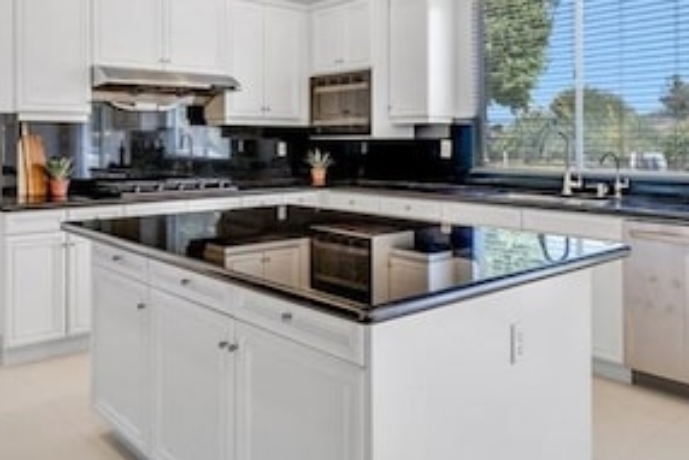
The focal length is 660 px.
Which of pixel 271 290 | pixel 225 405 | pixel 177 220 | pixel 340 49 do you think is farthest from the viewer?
pixel 340 49

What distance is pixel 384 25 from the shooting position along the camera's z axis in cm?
500

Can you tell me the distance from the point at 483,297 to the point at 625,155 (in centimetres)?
282

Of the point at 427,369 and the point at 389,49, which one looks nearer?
the point at 427,369

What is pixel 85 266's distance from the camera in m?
3.83

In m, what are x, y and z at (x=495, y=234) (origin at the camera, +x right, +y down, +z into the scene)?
(0.54, 0.00, 2.54)

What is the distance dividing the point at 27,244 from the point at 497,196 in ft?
9.16

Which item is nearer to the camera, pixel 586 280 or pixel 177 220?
pixel 586 280

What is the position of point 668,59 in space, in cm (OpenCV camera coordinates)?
(189, -103, 403)

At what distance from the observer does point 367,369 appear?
162 cm

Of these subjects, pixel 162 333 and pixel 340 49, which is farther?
pixel 340 49

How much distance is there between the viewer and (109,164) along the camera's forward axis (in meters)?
4.54

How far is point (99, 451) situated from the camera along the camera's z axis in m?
2.73

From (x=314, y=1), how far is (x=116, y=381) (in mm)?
4302

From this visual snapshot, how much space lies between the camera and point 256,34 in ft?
16.4

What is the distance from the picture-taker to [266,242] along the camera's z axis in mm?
2301

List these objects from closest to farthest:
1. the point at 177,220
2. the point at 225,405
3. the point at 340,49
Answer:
1. the point at 225,405
2. the point at 177,220
3. the point at 340,49

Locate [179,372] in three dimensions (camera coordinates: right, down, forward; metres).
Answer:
(-0.56, 0.46, 2.26)

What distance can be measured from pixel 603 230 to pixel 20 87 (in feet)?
11.1

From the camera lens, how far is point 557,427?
7.45 feet

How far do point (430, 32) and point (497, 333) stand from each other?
3.27 m

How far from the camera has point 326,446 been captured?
1.75 metres

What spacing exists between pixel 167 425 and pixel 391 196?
2.71m
